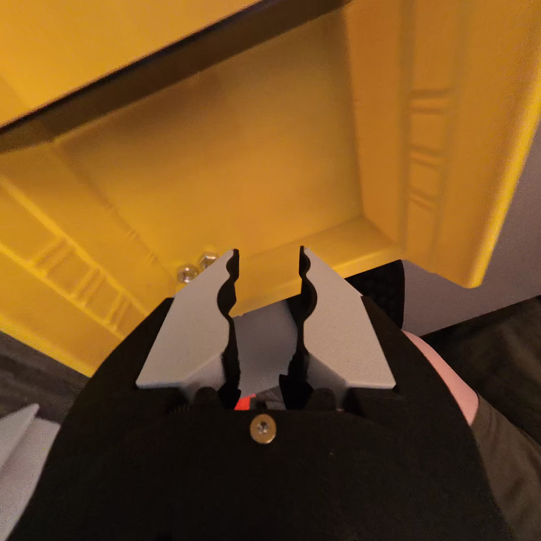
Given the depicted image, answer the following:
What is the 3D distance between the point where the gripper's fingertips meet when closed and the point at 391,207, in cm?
9.0

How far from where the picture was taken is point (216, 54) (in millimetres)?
121

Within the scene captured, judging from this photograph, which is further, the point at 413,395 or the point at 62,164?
the point at 62,164

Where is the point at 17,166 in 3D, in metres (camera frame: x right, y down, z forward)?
(-0.127, -0.052, 0.113)

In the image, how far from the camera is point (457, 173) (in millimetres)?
103

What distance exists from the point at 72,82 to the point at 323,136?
0.493 ft

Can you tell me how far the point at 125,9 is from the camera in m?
0.113

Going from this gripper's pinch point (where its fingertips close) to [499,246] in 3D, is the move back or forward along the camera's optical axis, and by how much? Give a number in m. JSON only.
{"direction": "forward", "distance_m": 0.099}

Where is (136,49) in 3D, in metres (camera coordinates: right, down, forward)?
(-0.072, -0.118, 0.121)

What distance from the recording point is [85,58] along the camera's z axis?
121 mm

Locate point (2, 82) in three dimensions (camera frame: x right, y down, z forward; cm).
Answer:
(-14.2, -10.0, 12.0)

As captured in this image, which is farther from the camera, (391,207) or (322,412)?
(391,207)

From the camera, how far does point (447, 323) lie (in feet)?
1.091

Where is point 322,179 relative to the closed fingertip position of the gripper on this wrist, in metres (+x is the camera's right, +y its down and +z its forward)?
(0.041, -0.056, 0.024)

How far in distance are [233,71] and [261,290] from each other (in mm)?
141

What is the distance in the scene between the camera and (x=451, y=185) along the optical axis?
0.108 m

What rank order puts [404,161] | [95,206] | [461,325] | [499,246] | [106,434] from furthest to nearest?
1. [461,325]
2. [499,246]
3. [95,206]
4. [404,161]
5. [106,434]

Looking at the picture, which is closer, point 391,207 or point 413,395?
point 413,395

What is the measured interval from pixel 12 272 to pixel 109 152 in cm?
9.0

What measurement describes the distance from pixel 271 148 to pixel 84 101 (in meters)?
0.109

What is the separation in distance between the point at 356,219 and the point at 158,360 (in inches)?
7.36

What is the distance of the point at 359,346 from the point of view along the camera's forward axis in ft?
0.239

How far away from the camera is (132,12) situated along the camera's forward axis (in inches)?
4.47

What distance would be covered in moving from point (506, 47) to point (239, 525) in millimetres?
140

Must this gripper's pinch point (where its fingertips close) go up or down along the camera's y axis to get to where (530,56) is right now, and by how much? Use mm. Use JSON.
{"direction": "up", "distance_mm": 48}

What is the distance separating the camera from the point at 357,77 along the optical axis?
13.5cm

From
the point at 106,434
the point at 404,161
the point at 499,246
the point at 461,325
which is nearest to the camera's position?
the point at 106,434
